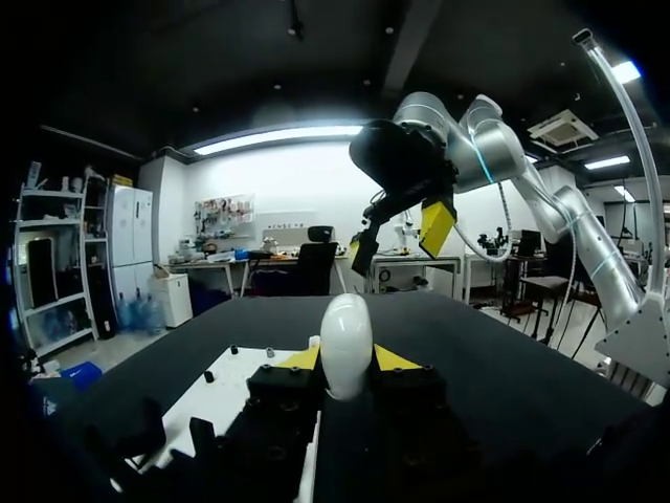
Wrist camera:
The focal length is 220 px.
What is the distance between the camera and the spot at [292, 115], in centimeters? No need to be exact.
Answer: 256 cm
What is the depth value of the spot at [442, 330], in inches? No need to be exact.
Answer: 15 in
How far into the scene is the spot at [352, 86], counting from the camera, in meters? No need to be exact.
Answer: 2.37 m
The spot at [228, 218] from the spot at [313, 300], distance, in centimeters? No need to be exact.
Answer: 306 cm
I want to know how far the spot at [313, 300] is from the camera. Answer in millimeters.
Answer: 629 mm
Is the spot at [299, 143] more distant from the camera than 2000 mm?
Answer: yes
